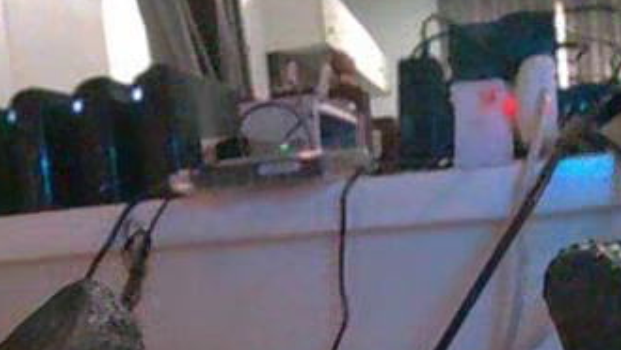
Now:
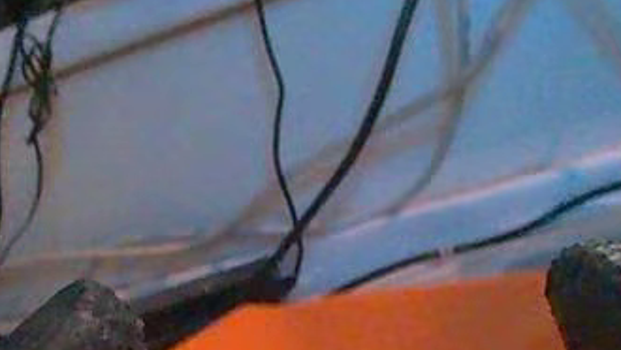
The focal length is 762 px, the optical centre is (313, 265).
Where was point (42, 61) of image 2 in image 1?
[143, 246]
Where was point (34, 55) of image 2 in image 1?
[137, 237]
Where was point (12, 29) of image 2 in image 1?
[120, 205]
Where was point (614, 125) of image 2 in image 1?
out of view
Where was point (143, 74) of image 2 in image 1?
[226, 269]
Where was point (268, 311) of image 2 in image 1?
out of view
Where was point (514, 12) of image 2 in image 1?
hidden
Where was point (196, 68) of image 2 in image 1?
[274, 276]
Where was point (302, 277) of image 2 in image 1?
out of view
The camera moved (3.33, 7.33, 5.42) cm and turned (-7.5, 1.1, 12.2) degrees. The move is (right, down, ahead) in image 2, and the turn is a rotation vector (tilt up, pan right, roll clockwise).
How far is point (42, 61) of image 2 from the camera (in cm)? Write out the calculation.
In image 1: (143, 246)
Lens distortion: small
With the camera's turn undone = (143, 246) rotated by (7.5, -1.1, -12.2) degrees = (115, 184)
Disparity in y = 184 - 61 = 123 px
Pixels from centre = 184 - 265 = -81 px
Depth = (focal length * move down - pixels from centre * move ahead) / disparity = (762 * 7.33 - (-81) * 5.42) / 123 = (5585.46 - (-439.02)) / 123 = 6024.48 / 123 = 49.0 cm
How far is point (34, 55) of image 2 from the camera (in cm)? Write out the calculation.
In image 1: (137, 237)
Lens distortion: small
With the camera's turn undone = (137, 237) rotated by (7.5, -1.1, -12.2) degrees = (107, 177)
Disparity in y = 177 - 55 = 122 px
Pixels from centre = 177 - 265 = -88 px
Depth = (focal length * move down - pixels from centre * move ahead) / disparity = (762 * 7.33 - (-88) * 5.42) / 122 = (5585.46 - (-476.96)) / 122 = 6062.42 / 122 = 49.7 cm
